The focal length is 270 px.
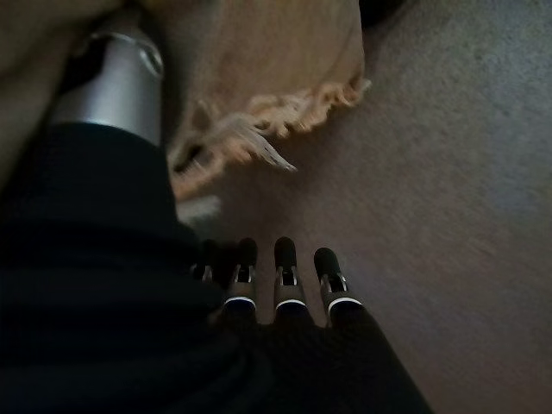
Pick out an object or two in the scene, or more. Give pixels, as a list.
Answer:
- cushion [266,52]

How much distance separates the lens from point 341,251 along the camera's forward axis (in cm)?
35.9

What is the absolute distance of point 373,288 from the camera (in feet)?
1.206
